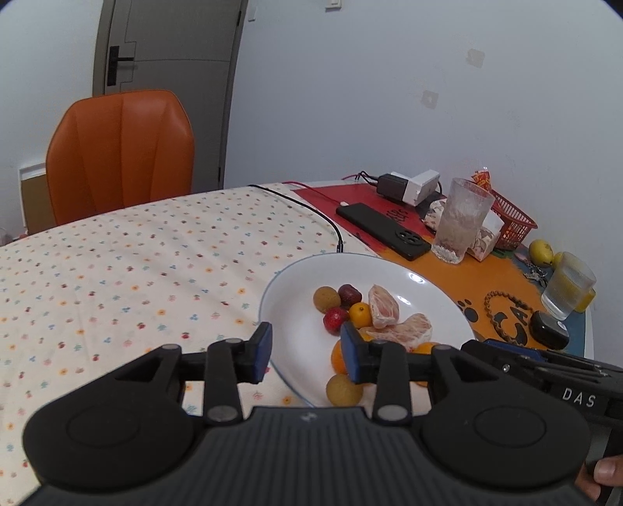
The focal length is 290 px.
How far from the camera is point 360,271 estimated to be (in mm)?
322

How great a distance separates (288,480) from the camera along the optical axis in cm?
4.0

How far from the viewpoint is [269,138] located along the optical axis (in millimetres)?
1413

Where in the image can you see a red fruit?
(335,319)

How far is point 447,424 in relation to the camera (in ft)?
0.169

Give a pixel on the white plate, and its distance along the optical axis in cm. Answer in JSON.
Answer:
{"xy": [296, 284], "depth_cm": 28.5}

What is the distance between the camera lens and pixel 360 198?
0.595 m

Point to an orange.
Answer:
[338, 356]

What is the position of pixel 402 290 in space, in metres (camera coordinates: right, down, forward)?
(0.107, 0.034, 0.315)

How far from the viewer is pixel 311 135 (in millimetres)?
1173

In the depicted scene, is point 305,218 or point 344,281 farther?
point 305,218

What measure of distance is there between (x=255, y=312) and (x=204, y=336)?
0.059 m

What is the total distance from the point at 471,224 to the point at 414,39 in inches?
28.12

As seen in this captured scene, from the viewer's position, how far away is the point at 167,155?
756mm

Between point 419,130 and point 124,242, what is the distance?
0.839m

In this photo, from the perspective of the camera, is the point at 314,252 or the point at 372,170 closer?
the point at 314,252

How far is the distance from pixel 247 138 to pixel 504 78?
1404 millimetres

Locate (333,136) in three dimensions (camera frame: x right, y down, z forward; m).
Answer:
(0.102, -0.491, 1.073)

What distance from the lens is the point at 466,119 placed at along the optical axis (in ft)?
2.159

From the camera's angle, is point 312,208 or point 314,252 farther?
point 312,208
